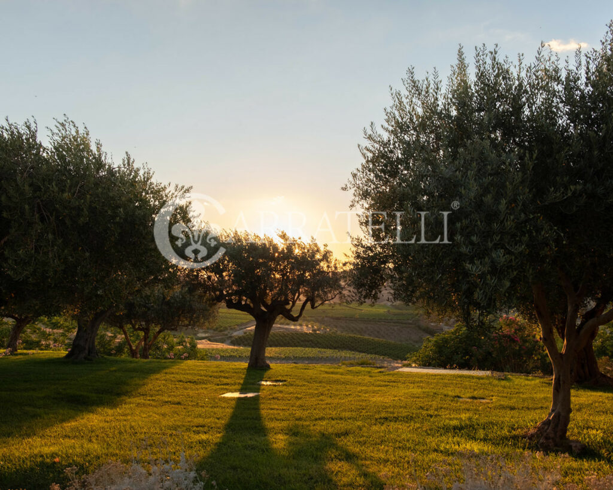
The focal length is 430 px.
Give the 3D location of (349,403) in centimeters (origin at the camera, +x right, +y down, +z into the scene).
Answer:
(126, 467, 1277)

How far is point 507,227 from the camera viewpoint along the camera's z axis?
6551mm

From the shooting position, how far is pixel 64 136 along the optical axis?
12.1 metres

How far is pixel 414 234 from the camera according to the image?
7535mm

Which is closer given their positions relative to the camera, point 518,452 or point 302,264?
point 518,452

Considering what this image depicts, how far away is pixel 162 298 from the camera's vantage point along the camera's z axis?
91.0 ft

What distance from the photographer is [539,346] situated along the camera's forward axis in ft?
67.3

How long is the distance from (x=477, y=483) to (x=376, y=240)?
5.28 meters

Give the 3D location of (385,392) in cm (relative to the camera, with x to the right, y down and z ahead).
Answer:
(264, 496, 1453)

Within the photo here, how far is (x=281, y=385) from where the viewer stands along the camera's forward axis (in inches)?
635

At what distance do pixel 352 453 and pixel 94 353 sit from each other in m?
19.6

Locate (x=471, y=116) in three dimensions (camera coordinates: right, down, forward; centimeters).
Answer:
(314, -244, 825)

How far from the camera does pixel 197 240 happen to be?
60.7 feet

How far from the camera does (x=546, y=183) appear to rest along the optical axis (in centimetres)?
725

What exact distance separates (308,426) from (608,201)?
754 cm

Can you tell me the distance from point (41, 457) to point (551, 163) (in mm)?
10245

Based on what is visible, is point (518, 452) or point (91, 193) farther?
point (91, 193)

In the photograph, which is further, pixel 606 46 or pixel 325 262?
pixel 325 262

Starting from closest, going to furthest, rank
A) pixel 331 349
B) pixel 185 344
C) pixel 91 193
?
1. pixel 91 193
2. pixel 185 344
3. pixel 331 349

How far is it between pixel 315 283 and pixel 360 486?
13.0m

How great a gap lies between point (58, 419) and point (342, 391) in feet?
27.8

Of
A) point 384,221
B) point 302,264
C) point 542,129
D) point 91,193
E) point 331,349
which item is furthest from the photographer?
point 331,349

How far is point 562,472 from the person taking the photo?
701 cm
